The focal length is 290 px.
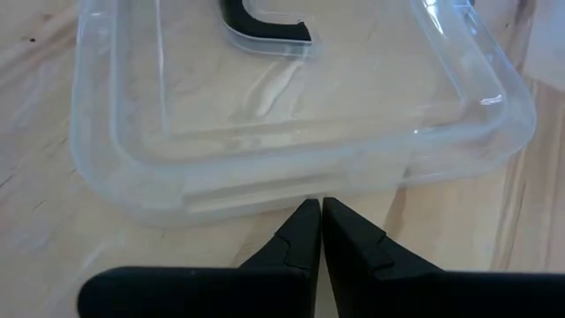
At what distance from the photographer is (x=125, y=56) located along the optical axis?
0.12 m

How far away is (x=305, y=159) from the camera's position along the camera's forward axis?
0.372ft

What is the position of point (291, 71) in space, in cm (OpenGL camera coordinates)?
(0.3, 4.0, -12.9)

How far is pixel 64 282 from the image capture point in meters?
0.09

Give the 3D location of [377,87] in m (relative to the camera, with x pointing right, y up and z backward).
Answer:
(0.043, 0.034, -0.132)

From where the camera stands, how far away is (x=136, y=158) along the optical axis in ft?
0.34

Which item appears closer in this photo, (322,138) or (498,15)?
(322,138)

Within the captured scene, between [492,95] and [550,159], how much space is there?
0.04 m

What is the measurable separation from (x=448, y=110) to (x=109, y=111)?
0.15 m

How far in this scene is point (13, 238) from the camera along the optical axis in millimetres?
89

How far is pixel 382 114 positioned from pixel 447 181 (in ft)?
0.13

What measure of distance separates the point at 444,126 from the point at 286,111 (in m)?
0.07

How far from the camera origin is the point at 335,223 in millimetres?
82

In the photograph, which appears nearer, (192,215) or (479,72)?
(192,215)

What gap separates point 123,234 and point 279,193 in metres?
0.05

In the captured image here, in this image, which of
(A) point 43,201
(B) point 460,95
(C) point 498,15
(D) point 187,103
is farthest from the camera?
(C) point 498,15

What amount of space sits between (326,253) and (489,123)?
10.4cm

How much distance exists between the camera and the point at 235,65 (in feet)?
0.41

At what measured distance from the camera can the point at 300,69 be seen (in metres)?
0.13

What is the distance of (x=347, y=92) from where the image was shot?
128mm

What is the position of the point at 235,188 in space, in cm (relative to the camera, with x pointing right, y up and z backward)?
(-1.8, -1.0, -10.5)

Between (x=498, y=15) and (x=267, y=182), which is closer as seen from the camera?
(x=267, y=182)

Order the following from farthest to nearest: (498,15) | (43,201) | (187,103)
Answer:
(498,15), (187,103), (43,201)
